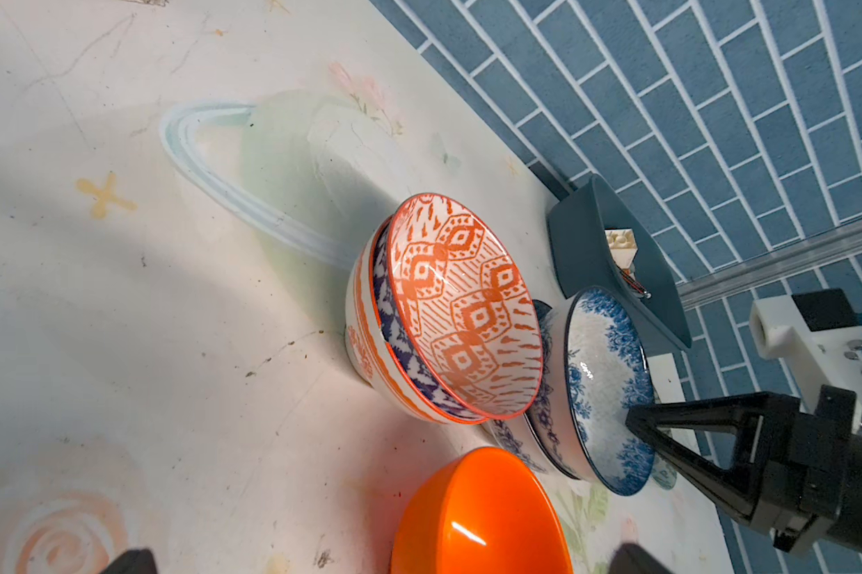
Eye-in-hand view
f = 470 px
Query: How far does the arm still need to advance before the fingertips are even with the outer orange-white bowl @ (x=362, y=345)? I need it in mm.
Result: 129 mm
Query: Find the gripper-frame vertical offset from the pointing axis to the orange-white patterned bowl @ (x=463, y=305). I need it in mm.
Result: 56 mm down
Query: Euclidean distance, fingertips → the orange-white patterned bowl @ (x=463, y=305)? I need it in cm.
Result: 21.3 cm
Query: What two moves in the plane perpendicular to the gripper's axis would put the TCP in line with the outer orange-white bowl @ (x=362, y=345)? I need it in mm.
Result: 9 mm left and 38 mm down
